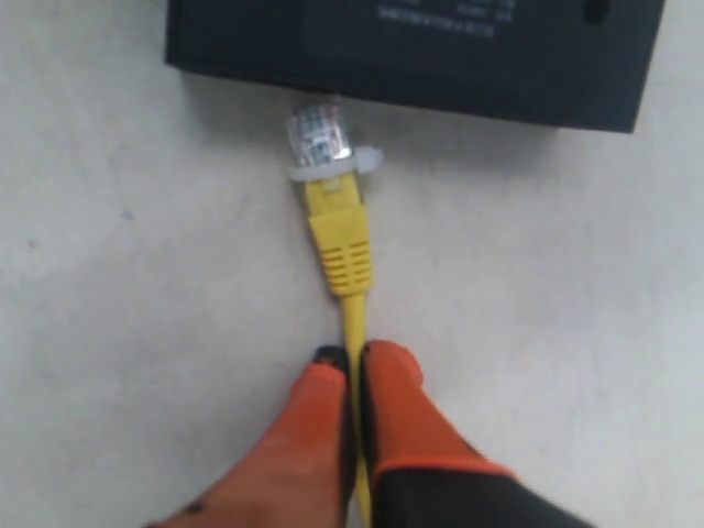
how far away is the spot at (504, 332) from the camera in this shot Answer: 13.0 centimetres
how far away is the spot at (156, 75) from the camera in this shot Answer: 10.1 centimetres
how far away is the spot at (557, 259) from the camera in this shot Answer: 12.8 centimetres
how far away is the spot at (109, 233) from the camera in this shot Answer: 10.6 centimetres
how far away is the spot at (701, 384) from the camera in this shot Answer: 14.6 centimetres
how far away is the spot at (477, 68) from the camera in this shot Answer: 8.9 centimetres
